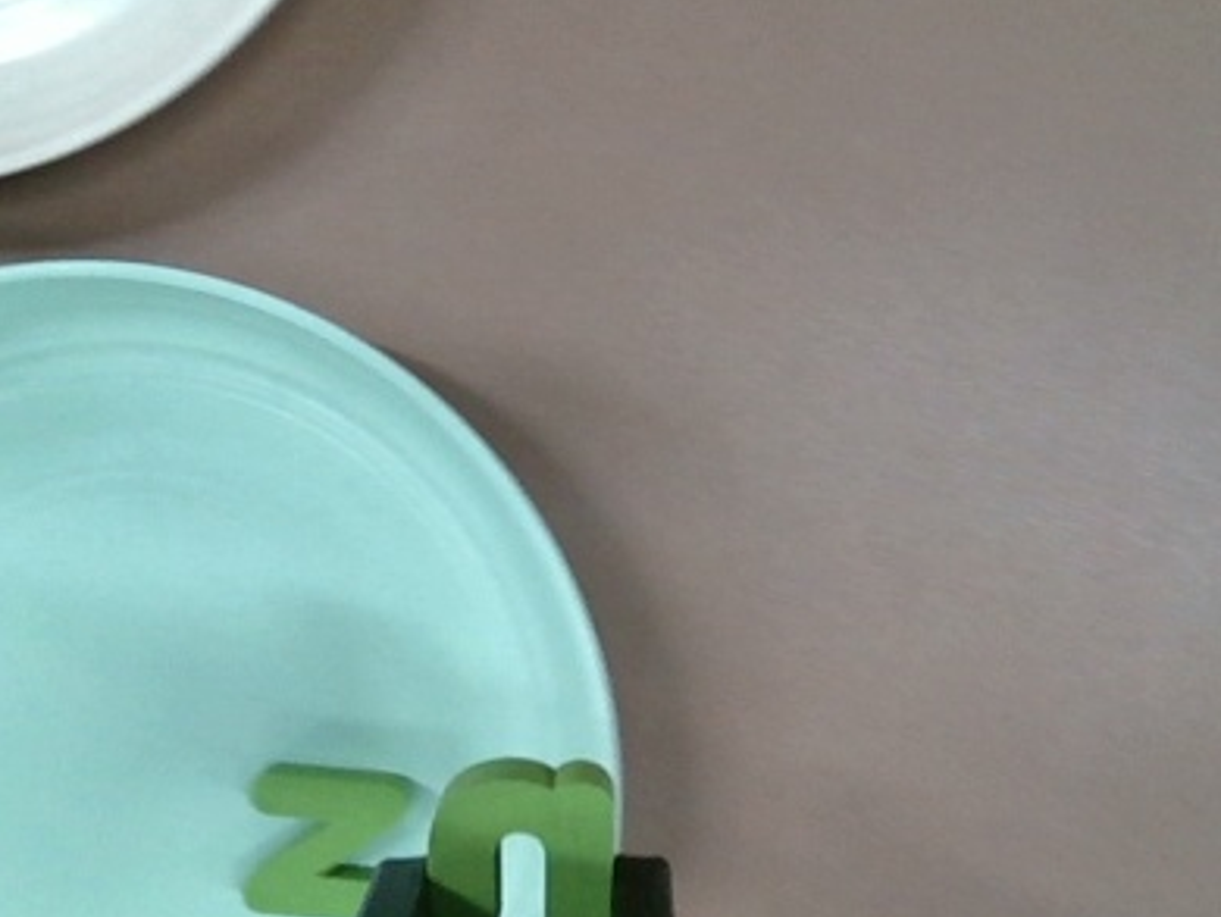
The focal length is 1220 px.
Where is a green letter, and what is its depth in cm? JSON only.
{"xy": [314, 881], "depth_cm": 24.0}
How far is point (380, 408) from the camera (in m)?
0.23
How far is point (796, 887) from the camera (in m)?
0.25
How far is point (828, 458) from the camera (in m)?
0.25
